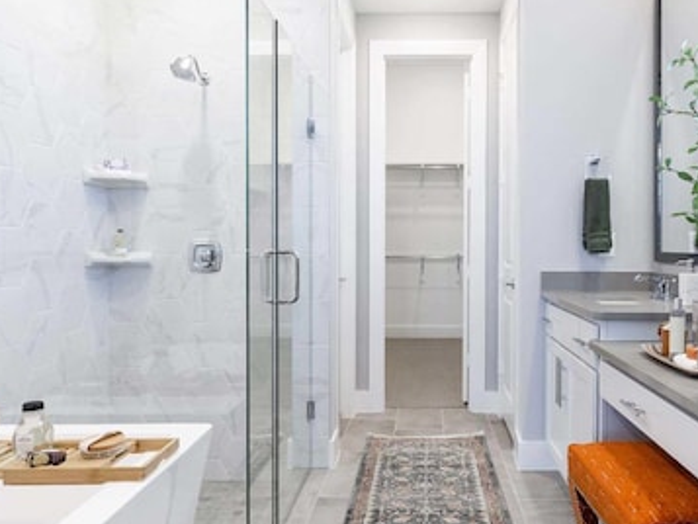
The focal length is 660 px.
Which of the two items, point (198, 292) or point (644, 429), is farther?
point (198, 292)

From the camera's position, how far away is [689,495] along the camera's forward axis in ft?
4.82

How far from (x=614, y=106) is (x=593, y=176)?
36 cm

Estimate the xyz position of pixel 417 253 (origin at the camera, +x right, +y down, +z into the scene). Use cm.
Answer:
(77, -10, 721)

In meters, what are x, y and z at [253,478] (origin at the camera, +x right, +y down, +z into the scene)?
(-0.33, 0.77, 2.36)

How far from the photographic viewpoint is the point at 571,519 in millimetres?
2566

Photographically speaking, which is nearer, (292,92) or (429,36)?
(292,92)

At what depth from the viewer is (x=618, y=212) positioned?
10.3ft

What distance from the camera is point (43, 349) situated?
256 centimetres

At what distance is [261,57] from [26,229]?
105 cm

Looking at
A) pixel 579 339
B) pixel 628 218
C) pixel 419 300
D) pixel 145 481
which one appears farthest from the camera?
pixel 419 300

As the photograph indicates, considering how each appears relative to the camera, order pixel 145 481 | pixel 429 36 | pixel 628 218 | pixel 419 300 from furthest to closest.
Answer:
1. pixel 419 300
2. pixel 429 36
3. pixel 628 218
4. pixel 145 481

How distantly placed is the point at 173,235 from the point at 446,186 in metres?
4.84

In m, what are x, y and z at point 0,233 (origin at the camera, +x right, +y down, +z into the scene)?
(-1.19, -0.10, 2.40)

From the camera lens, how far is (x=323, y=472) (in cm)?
323

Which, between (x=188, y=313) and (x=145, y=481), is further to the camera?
(x=188, y=313)

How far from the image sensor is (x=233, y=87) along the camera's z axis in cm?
247

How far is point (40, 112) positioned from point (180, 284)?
2.68 ft

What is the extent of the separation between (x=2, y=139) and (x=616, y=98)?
2646mm

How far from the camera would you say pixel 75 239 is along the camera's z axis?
2.60 metres

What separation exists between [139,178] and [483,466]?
208 cm

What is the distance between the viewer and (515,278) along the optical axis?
3344 mm

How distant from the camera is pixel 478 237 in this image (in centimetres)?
421
